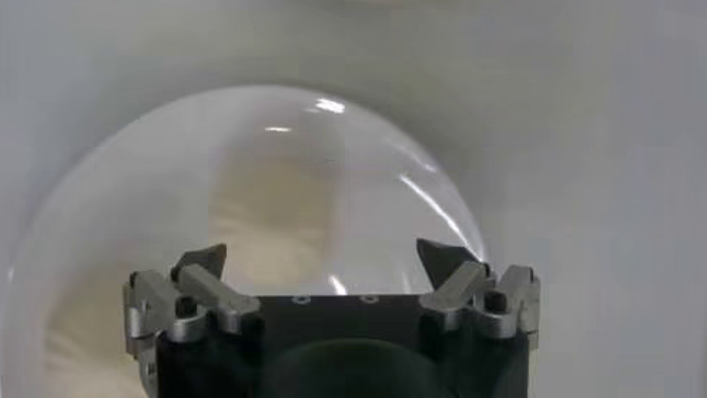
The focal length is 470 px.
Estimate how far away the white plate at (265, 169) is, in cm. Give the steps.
Physical span ≈ 26.9 cm
Edge pixels: (8, 301), (422, 151)
Span in the image = √((422 − 8)² + (301 − 151)²) = 440 px
Distance = focal length × physical span / span in the image = 470 × 26.9 / 440 = 28.7 cm
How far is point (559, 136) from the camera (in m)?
0.350
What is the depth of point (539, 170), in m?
0.347
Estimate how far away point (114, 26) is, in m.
0.307
